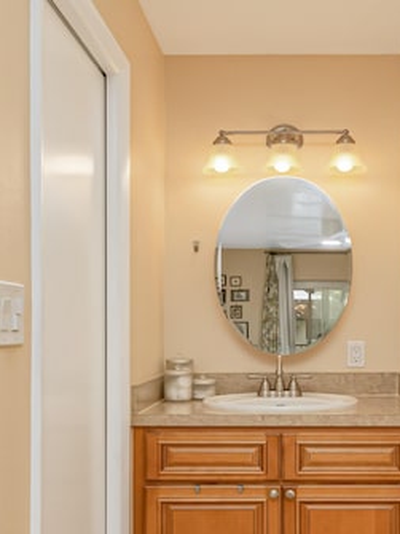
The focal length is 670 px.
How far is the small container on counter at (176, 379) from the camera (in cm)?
266.6
